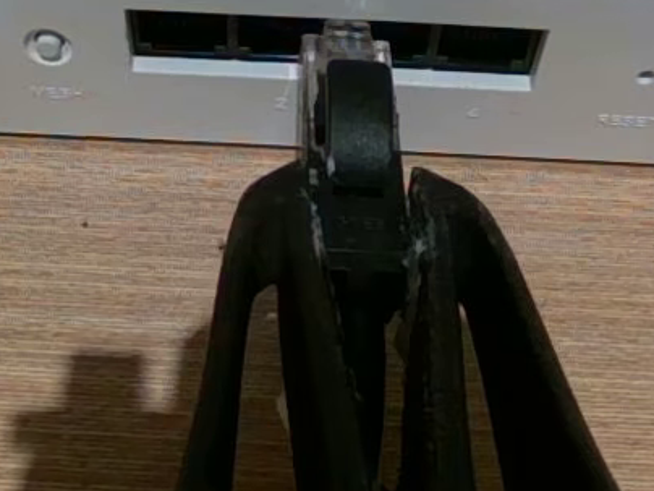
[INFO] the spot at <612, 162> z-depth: 185 mm
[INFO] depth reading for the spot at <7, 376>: 155 mm
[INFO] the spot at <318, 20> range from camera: 158 mm
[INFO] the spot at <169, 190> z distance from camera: 176 mm
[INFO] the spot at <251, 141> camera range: 178 mm
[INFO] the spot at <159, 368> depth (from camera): 157 mm
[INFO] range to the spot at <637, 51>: 157 mm
